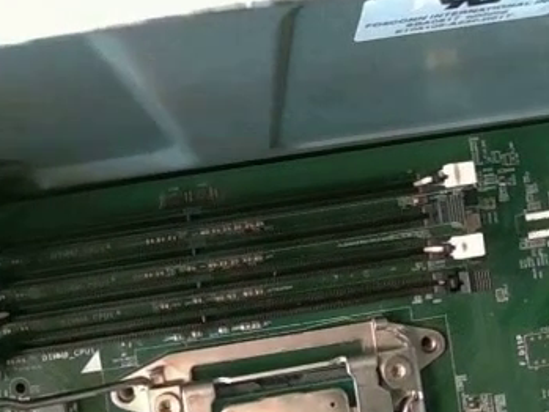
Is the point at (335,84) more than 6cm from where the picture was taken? yep
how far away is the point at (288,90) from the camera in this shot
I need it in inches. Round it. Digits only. 5
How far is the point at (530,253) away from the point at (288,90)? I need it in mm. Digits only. 113
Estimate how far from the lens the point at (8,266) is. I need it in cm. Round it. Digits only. 19
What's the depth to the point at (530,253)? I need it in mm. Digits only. 193
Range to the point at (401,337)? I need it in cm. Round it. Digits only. 19
